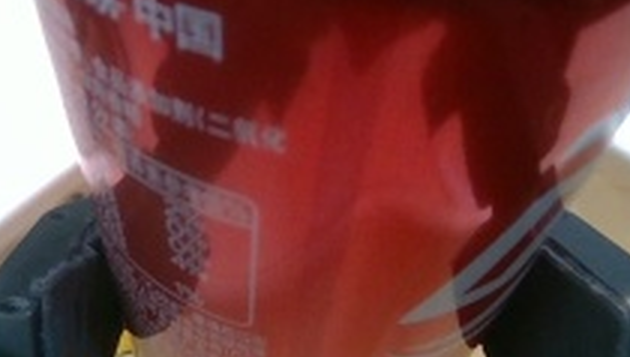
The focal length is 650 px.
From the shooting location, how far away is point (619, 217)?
0.167 meters

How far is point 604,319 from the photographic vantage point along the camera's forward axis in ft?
0.250

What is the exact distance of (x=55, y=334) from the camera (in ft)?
0.229

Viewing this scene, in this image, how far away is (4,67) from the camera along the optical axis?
35.0cm

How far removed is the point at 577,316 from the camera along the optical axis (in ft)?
0.264

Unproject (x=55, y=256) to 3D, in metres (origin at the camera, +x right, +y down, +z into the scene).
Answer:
(-0.032, 0.010, 0.077)

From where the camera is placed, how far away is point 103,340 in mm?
85

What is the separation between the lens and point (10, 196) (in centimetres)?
12.9

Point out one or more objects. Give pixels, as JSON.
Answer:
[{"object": "red cola can", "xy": [355, 178]}]

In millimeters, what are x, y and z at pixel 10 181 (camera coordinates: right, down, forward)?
(-64, 1, 131)

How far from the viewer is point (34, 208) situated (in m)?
0.131
